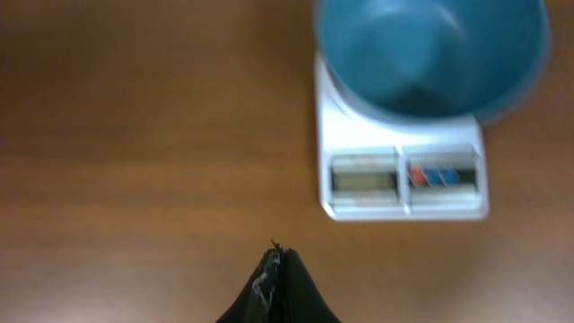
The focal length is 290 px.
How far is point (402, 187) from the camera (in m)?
0.277
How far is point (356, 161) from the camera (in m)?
0.282
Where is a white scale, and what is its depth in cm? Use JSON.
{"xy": [404, 170], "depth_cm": 27.8}
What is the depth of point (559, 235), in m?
0.276
